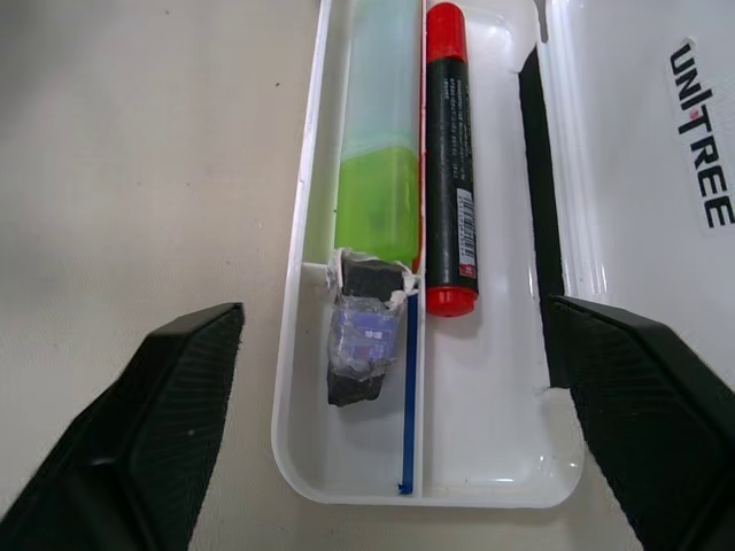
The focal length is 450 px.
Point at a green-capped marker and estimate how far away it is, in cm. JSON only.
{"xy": [380, 149], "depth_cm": 14.1}
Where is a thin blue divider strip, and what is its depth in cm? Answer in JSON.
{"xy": [408, 403], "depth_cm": 13.5}
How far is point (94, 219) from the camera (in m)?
0.14
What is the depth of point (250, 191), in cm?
15.7
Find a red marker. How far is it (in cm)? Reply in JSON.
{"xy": [449, 161], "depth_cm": 14.6}
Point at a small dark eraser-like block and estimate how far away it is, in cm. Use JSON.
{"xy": [361, 333], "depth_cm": 12.1}
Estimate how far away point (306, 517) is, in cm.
12.3
